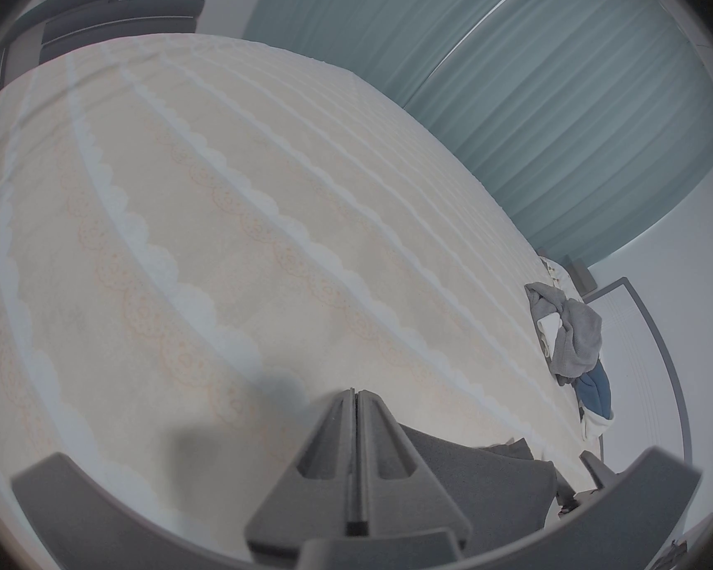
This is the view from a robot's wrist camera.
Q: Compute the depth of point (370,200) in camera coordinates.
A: 20.8 cm.
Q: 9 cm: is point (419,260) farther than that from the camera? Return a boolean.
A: True
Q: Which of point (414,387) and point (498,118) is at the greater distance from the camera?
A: Point (498,118).
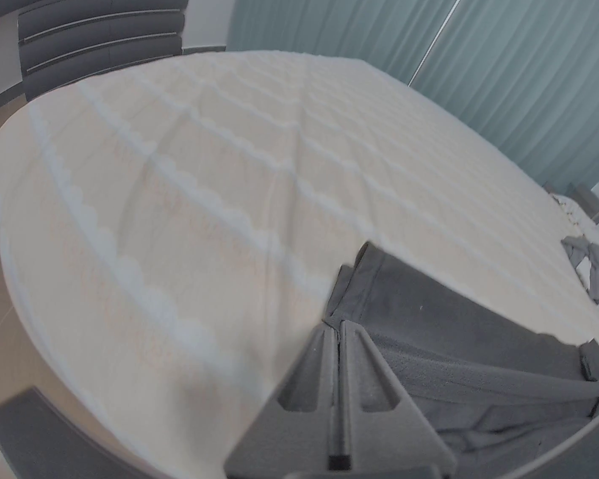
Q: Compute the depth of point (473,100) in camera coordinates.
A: 95.0 cm.
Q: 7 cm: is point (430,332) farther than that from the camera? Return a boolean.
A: True
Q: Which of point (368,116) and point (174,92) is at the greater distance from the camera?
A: Point (368,116).
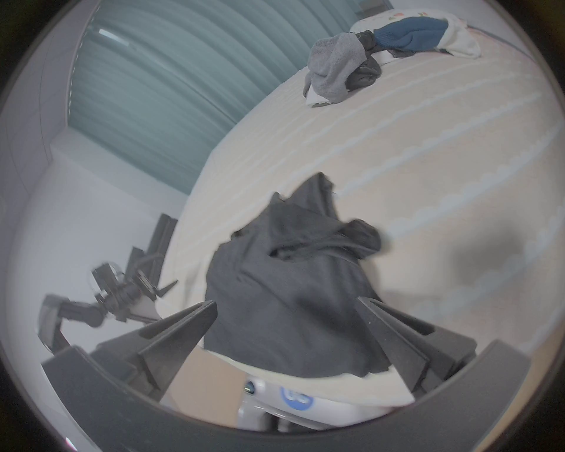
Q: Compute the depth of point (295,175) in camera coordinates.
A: 25.9 cm.
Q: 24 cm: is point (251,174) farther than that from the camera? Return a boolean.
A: True
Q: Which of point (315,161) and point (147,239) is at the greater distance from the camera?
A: Point (147,239).
